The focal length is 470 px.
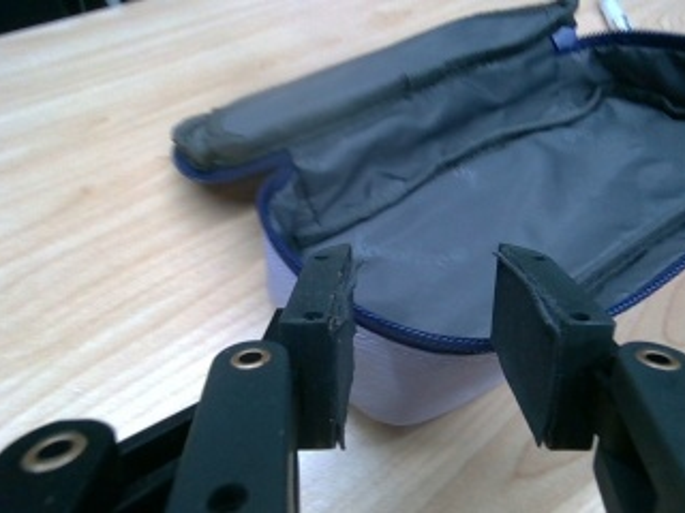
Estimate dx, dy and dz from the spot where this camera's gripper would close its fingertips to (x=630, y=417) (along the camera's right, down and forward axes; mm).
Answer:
(20, 14, -53)

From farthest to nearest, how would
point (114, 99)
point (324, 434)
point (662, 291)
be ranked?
1. point (114, 99)
2. point (662, 291)
3. point (324, 434)

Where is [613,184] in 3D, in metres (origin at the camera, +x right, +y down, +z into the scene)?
(0.123, -0.033, 0.201)

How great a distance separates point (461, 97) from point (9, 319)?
0.216m

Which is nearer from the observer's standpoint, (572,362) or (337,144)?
(572,362)

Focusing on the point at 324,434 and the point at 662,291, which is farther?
the point at 662,291

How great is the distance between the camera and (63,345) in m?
0.184

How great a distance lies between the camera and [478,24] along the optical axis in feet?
0.746

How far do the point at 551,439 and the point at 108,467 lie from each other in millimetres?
66

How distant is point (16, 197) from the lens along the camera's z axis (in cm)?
24.6

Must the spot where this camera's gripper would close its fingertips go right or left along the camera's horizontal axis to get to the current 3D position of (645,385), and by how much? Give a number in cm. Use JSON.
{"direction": "right", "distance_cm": 2.3}

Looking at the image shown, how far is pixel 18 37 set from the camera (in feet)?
1.240

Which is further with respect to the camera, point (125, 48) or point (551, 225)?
point (125, 48)

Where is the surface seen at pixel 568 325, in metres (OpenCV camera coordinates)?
(0.035, 0.011, 0.070)

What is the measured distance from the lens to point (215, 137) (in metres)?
0.204

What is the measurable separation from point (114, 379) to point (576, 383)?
0.517 ft

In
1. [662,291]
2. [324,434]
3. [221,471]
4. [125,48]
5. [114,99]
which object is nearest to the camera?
[221,471]

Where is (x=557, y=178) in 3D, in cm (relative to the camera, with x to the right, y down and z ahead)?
(9.9, -3.6, 20.7)

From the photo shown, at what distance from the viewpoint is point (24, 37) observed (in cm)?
37.7

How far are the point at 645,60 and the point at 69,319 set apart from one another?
28.9cm

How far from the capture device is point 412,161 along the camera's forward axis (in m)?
0.216

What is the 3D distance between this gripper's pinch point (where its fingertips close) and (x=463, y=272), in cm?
7.3

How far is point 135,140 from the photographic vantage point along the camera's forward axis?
0.887ft

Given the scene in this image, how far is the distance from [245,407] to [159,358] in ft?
0.417

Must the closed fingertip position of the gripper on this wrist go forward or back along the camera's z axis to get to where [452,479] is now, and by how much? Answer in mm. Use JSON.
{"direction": "forward", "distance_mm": 24}

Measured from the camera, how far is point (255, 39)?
34.2 cm

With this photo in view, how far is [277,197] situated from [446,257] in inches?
2.89
